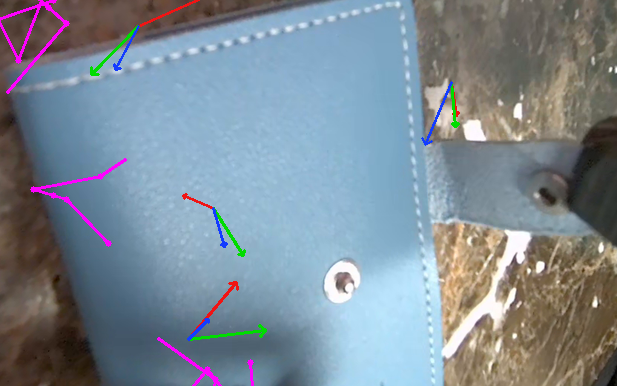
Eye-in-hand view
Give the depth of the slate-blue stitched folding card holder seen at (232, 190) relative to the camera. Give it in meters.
0.083

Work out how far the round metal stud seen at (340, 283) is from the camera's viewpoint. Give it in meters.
0.103

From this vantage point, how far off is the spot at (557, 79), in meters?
0.194

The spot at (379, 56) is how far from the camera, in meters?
0.097

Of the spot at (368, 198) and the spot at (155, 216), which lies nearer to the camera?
spot at (155, 216)

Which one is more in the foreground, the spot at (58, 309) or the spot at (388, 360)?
spot at (58, 309)

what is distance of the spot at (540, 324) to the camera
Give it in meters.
0.215

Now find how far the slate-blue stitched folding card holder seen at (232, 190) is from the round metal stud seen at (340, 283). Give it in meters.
0.033

